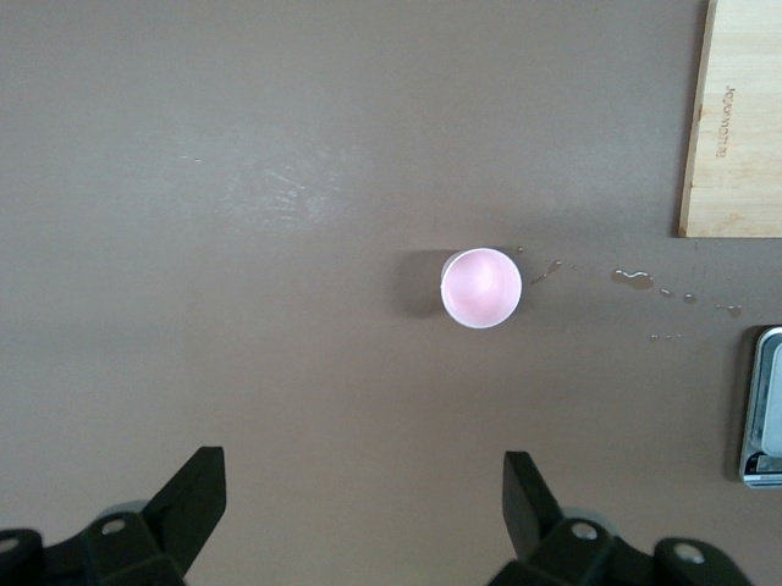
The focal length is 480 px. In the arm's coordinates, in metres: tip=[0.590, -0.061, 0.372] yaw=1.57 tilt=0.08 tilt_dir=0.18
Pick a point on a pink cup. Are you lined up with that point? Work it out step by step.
Pink cup: at (482, 280)
Going straight down, the gripper lands at: (380, 297)
Offset right in the picture ≈ 0.111 m
Offset up in the picture ≈ 0.019 m
Picture right, in the arm's axes = (cos(yaw), sin(yaw)) = (cos(1.57), sin(1.57)) = (0.001, 1.000)
Picture up, in the arm's axes = (-sin(yaw), cos(yaw)) = (-1.000, 0.001)
Move = offset right × picture right + offset up × picture up = 0.111 × (0.001, 1.000) + 0.019 × (-1.000, 0.001) = (-0.019, 0.111) m
Goal = tip + move = (0.590, -0.061) + (-0.019, 0.111) = (0.571, 0.050) m
Length of the move = √((-0.019)² + 0.111²) = 0.113 m
Lined up (within 0.02 m)? 0.113 ≥ 0.02, so no
